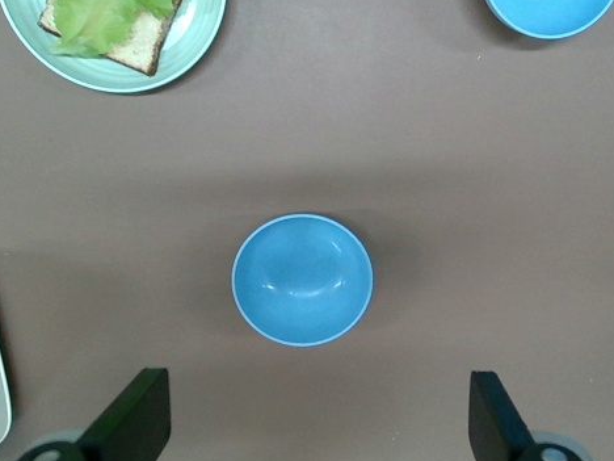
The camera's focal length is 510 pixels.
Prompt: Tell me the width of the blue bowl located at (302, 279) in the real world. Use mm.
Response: 135

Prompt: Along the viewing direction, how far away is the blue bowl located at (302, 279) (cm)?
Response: 53.6

